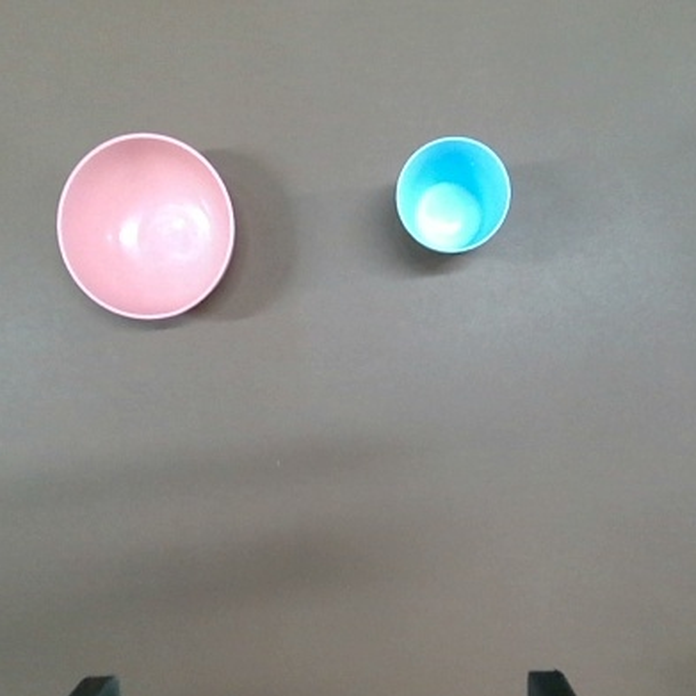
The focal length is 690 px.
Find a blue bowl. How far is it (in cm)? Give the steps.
Location: (453, 186)
Edge pixels: (453, 137), (453, 251)
Size in pixels = 251 - 137 = 114 px
Actual size: about 8.7 cm
Depth = focal length * actual size / size in pixels = 690 * 8.7 / 114 = 52.7 cm
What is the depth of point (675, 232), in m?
0.529
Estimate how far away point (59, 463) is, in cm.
58.7
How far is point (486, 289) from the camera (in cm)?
54.5
